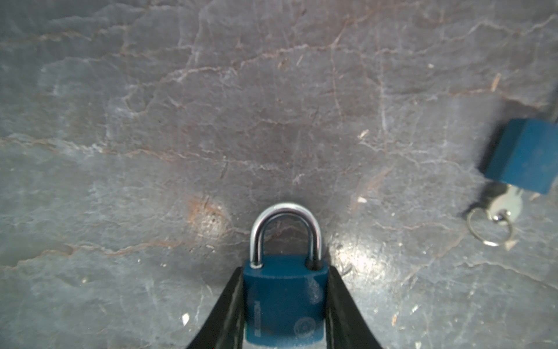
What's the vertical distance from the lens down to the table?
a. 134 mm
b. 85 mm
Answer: b.
